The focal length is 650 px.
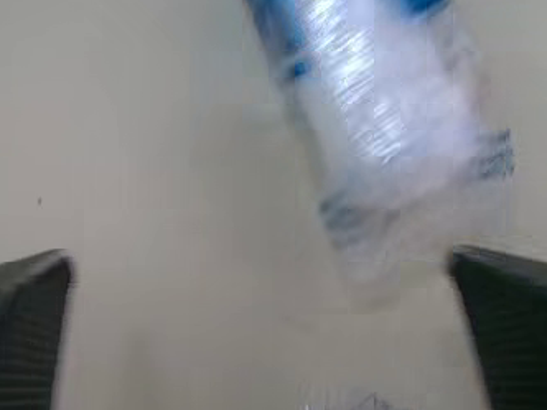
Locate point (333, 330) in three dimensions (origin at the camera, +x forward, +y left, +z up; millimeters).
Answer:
(138, -13, -27)

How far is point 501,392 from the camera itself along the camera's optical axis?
0.301 feet

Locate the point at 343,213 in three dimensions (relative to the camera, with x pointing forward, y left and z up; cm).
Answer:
(13.9, -1.5, -0.2)

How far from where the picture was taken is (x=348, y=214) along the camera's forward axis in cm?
13.9

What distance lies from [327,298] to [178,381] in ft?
0.118

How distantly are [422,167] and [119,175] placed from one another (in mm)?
64

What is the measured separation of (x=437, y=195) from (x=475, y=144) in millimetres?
12

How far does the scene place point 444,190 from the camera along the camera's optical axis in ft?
0.442

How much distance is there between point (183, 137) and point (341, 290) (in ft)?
0.160

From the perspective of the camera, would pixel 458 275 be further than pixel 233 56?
No

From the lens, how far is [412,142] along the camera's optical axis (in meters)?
0.127

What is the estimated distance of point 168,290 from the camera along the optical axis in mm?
134

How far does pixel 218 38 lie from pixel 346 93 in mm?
39

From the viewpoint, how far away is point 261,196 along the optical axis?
144 mm

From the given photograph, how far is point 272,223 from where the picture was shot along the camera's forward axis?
0.143 m

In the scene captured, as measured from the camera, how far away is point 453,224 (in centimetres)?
14.6

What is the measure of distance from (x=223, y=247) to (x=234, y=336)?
0.063ft

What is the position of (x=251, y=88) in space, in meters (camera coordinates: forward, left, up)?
(0.151, 0.005, 0.027)

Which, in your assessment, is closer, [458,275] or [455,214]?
[458,275]

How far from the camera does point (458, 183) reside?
0.134 meters
